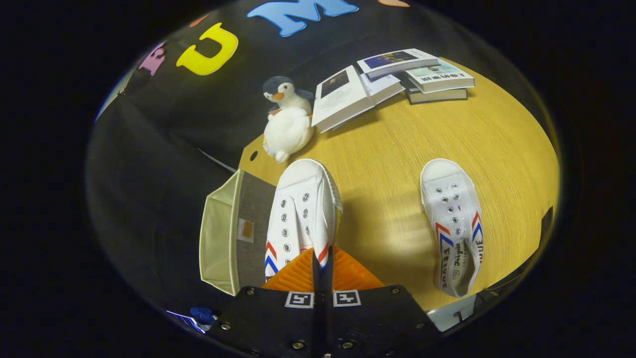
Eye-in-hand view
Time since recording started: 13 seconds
<question>Less than 200 mm between the lens and the wood-grain table located at (387, 149)?</question>
<answer>no</answer>
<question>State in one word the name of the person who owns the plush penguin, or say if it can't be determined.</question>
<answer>Unknown</answer>
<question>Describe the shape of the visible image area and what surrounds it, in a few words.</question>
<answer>Rounded fisheye view with black surround</answer>
<question>ok so the spot at pixel (297, 150) and the white canvas shoe located at (302, 214), which one is further away from the camera in this shot</question>
<answer>the spot at pixel (297, 150)</answer>
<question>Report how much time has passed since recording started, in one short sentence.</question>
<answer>13 seconds have passed since recording started.</answer>
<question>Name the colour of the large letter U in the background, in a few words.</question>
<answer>Yellow</answer>
